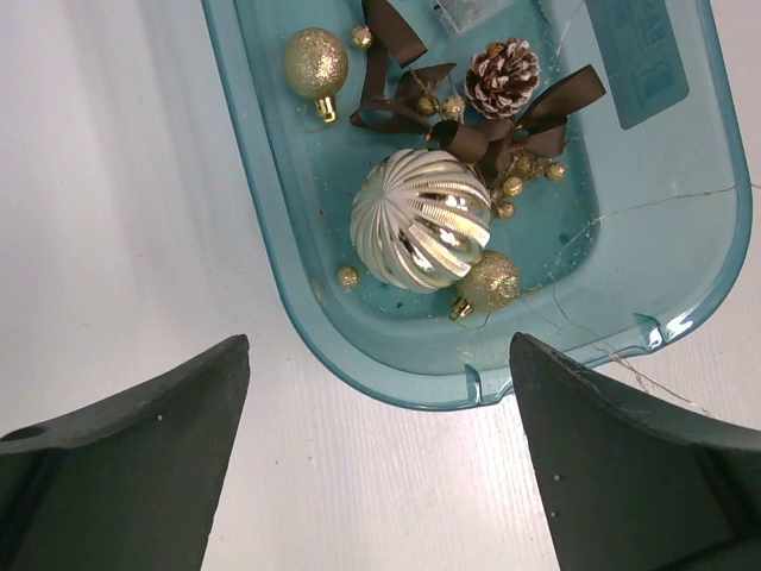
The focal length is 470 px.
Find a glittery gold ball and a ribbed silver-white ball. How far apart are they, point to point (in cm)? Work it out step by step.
Glittery gold ball: at (360, 35), depth ~ 28.1 cm
Ribbed silver-white ball: at (421, 214), depth ~ 22.6 cm
Offset in the image plane ~ 12.3 cm
Depth offset = 28.1 - 22.6 = 5.5 cm
Total distance = sqrt(offset in the image plane**2 + depth offset**2) = sqrt(12.3**2 + 5.5**2) = 13.5 cm
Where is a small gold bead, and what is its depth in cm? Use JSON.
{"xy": [555, 169], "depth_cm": 29.2}
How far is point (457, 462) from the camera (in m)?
0.296
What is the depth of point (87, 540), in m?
0.071
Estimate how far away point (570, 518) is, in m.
0.103
